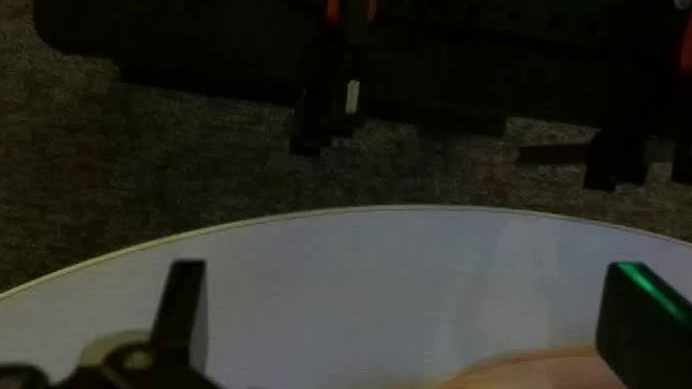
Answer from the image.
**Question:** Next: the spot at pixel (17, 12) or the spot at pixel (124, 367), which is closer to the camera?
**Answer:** the spot at pixel (124, 367)

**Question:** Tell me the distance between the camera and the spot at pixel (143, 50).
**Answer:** about 1.4 ft

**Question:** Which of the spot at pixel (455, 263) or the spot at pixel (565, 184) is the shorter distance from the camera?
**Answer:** the spot at pixel (455, 263)

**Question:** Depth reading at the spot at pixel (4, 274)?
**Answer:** about 4.2 ft

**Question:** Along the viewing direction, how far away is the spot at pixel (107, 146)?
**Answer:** about 4.3 ft

